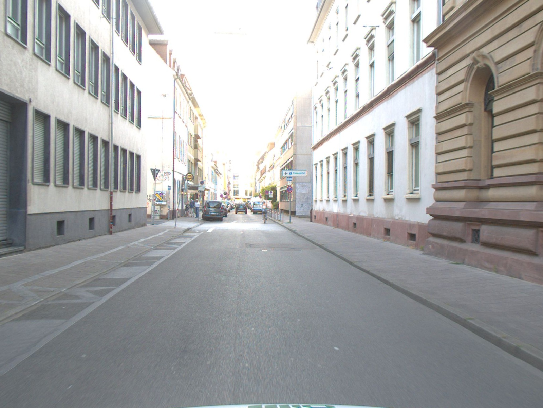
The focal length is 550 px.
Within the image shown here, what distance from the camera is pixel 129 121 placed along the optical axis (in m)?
27.7

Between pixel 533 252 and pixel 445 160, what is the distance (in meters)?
5.23

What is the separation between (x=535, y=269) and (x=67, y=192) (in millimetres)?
14222

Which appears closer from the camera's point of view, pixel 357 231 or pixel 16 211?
pixel 16 211

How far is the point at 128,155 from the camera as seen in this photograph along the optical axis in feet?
90.9

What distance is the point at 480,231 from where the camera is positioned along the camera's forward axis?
42.4 ft

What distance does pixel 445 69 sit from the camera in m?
15.2

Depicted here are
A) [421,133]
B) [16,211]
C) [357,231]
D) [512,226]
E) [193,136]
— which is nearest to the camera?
[512,226]

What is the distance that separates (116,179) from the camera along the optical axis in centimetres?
2565

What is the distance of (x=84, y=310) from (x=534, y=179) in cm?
831

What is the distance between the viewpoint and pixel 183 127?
5365cm

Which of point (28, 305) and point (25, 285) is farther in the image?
point (25, 285)

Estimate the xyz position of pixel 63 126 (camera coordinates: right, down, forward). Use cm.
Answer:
(-693, -247, 1813)

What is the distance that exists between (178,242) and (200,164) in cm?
5149

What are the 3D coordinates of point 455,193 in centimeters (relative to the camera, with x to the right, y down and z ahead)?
(478, -25, 1429)

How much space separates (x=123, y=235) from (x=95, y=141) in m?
4.95

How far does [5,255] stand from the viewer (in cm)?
1337

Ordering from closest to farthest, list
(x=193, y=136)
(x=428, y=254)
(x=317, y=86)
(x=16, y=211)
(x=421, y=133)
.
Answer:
(x=16, y=211), (x=428, y=254), (x=421, y=133), (x=317, y=86), (x=193, y=136)

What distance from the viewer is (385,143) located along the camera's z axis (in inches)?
873

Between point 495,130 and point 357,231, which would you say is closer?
point 495,130

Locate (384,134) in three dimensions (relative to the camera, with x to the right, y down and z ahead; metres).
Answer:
(4.56, -2.69, 22.27)

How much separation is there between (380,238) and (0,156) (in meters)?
14.6

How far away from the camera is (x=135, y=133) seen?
29.5 metres
